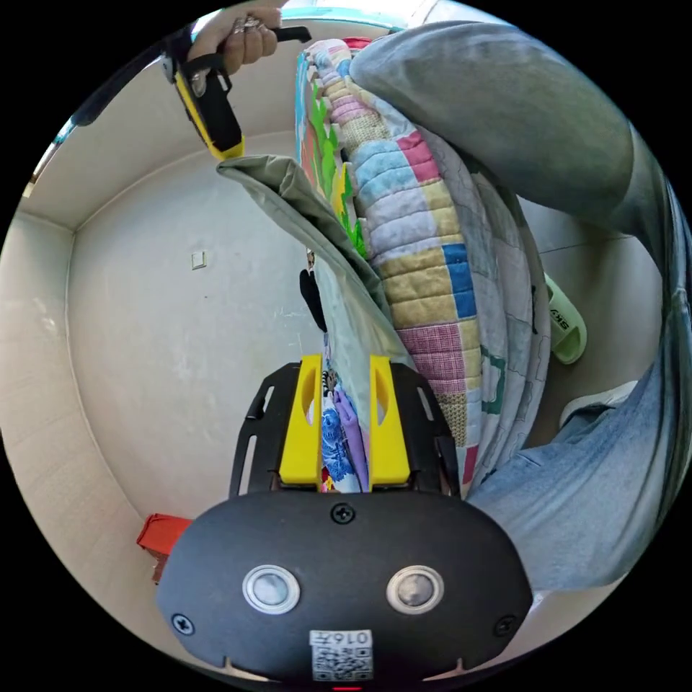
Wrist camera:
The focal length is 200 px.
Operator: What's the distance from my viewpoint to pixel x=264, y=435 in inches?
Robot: 3 in
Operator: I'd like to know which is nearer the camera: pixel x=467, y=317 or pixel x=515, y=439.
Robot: pixel x=467, y=317
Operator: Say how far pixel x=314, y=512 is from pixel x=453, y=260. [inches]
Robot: 7 in
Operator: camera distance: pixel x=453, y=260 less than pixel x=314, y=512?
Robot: no
